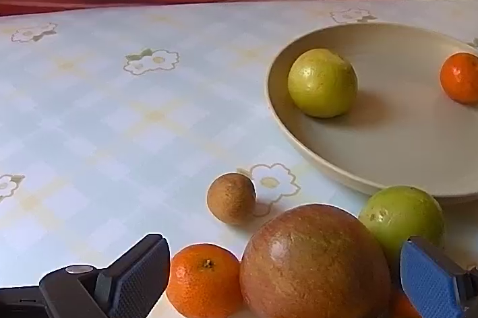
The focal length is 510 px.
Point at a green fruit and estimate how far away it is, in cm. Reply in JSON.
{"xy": [320, 78], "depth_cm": 32.3}
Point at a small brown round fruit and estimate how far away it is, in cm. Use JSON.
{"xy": [230, 197], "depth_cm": 26.1}
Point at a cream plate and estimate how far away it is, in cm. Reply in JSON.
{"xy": [402, 133], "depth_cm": 33.9}
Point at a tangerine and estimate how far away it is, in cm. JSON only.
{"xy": [204, 273], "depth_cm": 21.3}
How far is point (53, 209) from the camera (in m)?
0.27
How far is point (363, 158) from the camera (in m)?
0.32
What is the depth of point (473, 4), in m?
0.54
